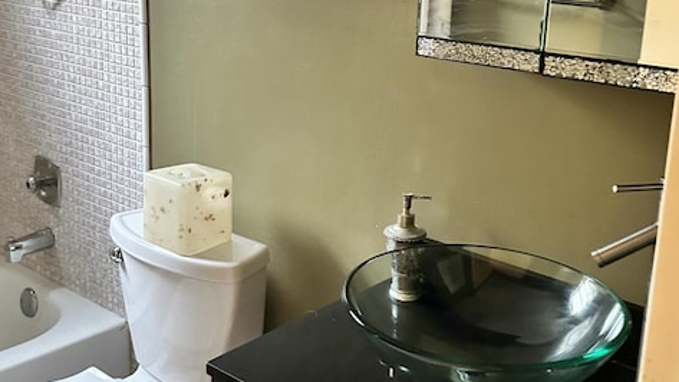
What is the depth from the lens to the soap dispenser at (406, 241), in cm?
153.4
